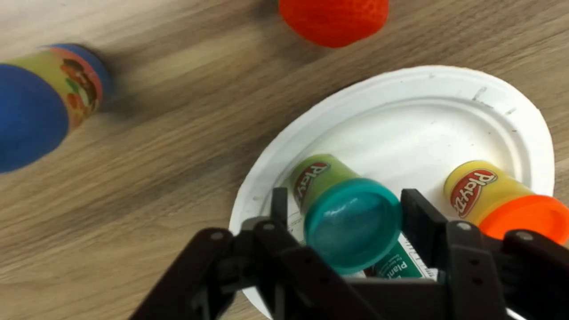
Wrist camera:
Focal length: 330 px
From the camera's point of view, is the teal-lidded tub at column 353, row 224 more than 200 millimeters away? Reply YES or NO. NO
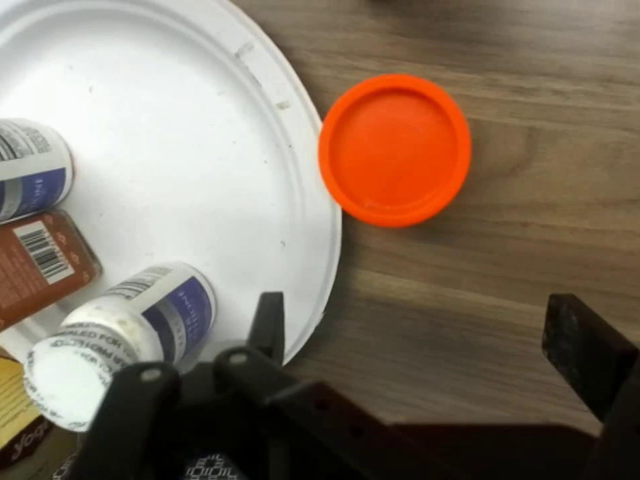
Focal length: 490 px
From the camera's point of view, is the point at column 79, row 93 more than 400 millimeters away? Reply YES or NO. NO
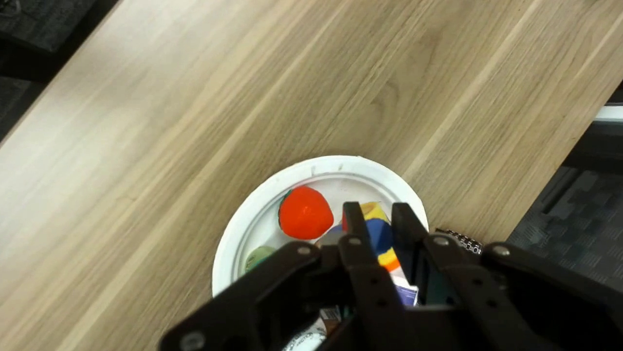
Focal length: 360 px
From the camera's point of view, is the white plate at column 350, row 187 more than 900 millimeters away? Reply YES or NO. NO
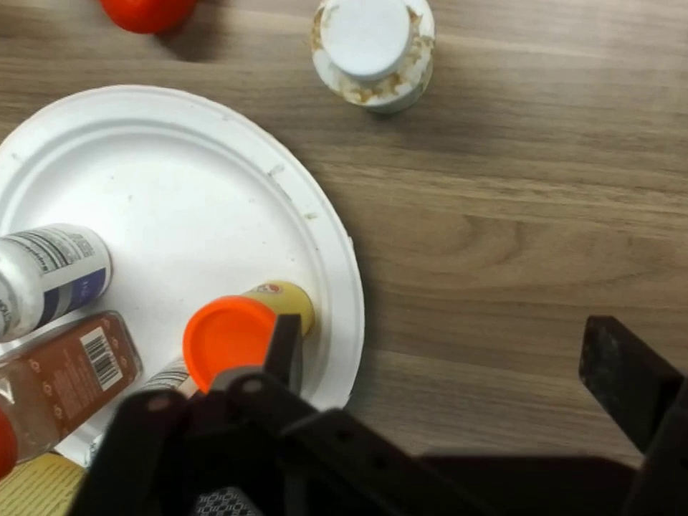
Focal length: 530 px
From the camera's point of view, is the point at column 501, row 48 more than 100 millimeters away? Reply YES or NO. YES
